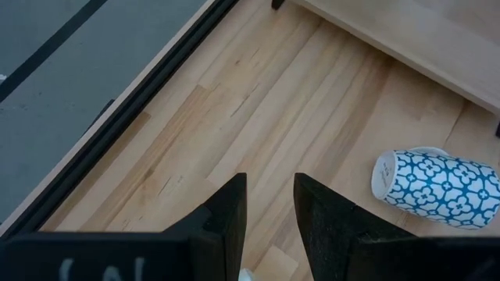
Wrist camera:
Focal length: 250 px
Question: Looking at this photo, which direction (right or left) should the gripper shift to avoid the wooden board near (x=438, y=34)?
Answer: left

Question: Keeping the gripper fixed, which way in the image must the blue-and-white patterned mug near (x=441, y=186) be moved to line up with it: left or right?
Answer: left

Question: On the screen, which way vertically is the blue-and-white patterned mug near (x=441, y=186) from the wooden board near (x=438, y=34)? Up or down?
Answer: down

